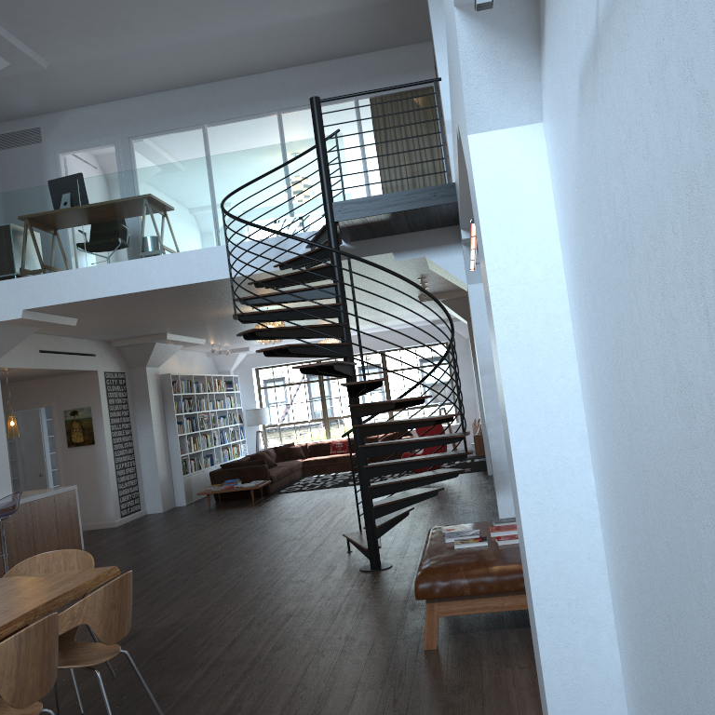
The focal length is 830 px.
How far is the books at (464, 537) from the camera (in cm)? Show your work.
Edges: (444, 537), (480, 535)
True size ~ 25.8 cm
Size in pixels = sqrt((480 - 444)**2 + (537 - 535)**2) = 36 px
Depth = focal length * true size / size in pixels = 830 * 25.8 / 36 = 594.8 cm
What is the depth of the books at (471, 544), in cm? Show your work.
Edges: (454, 545), (488, 542)
True size ~ 23.2 cm
Size in pixels = sqrt((488 - 454)**2 + (545 - 542)**2) = 34 px
Depth = focal length * true size / size in pixels = 830 * 23.2 / 34 = 566.4 cm
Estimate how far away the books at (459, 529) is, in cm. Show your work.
Edges: (442, 530), (472, 526)
True size ~ 23.0 cm
Size in pixels = sqrt((472 - 442)**2 + (530 - 526)**2) = 30 px
Depth = focal length * true size / size in pixels = 830 * 23.0 / 30 = 636.3 cm
